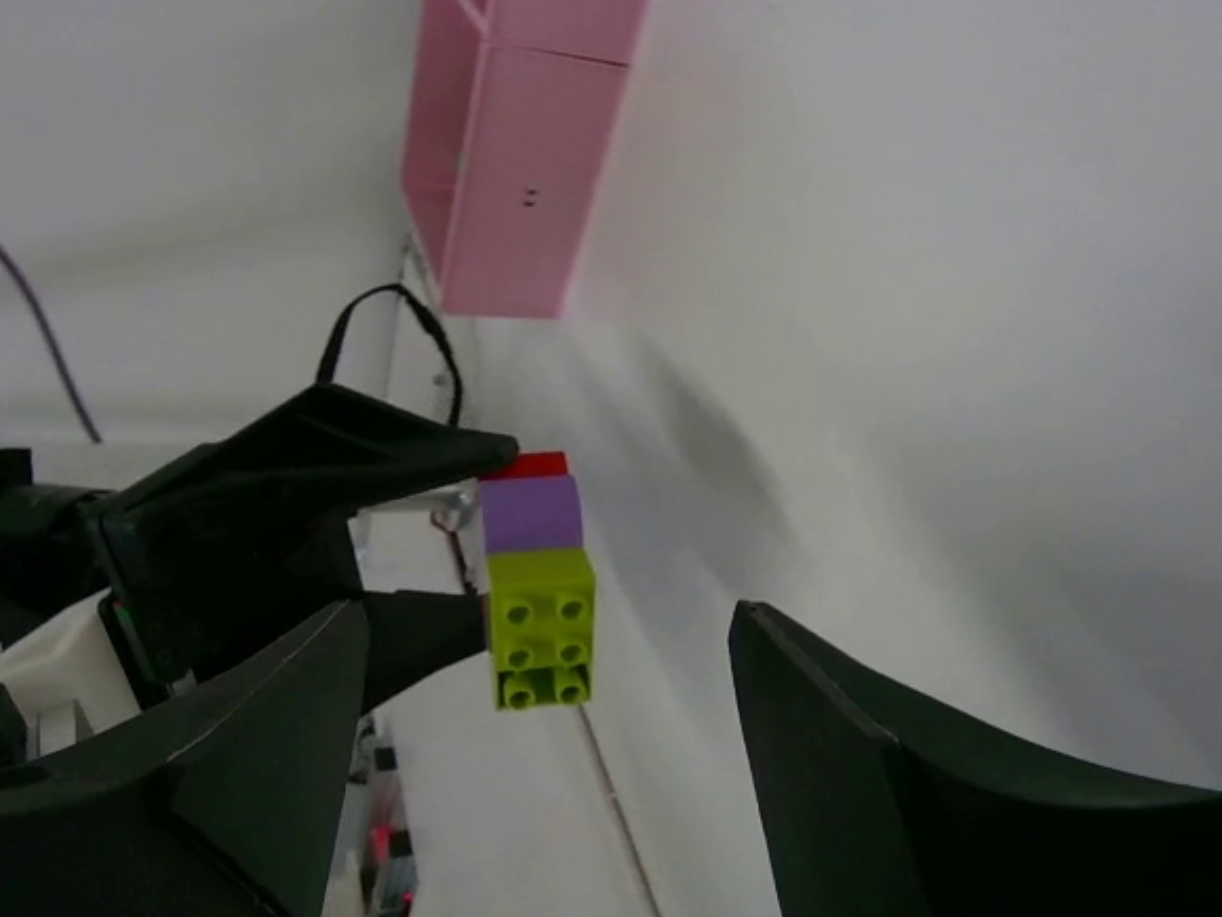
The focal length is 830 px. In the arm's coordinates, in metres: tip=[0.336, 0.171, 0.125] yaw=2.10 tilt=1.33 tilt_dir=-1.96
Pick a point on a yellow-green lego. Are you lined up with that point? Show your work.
Yellow-green lego: pixel (540, 606)
Where the gripper would land if lowered vertically: (1069, 589)
Error right in the picture ≈ -0.092 m
Error up in the picture ≈ -0.007 m
Picture right, in the arm's axes = (cos(yaw), sin(yaw)) = (cos(2.10), sin(2.10)) = (-0.505, 0.863)
Picture up, in the arm's axes = (-sin(yaw), cos(yaw)) = (-0.863, -0.505)
Move = error right * picture right + error up * picture up = -0.092 * (-0.505, 0.863) + (-0.007) * (-0.863, -0.505) = (0.053, -0.076) m
Goal = tip + move = (0.336, 0.171) + (0.053, -0.076) = (0.389, 0.095) m
Distance to move = sqrt(0.053^2 + (-0.076)^2) = 0.093 m
Lined up (within 0.02 m)? 0.093 >= 0.02, so no
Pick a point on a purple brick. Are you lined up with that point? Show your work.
Purple brick: pixel (531, 515)
Where the gripper would land if lowered vertically: (1069, 589)
Error right in the picture ≈ -0.105 m
Error up in the picture ≈ 0.020 m
Picture right, in the arm's axes = (cos(yaw), sin(yaw)) = (cos(2.10), sin(2.10)) = (-0.505, 0.863)
Picture up, in the arm's axes = (-sin(yaw), cos(yaw)) = (-0.863, -0.505)
Move = error right * picture right + error up * picture up = -0.105 * (-0.505, 0.863) + 0.020 * (-0.863, -0.505) = (0.036, -0.101) m
Goal = tip + move = (0.336, 0.171) + (0.036, -0.101) = (0.372, 0.070) m
Distance to move = sqrt(0.036^2 + (-0.101)^2) = 0.107 m
Lined up (within 0.02 m)? 0.107 >= 0.02, so no
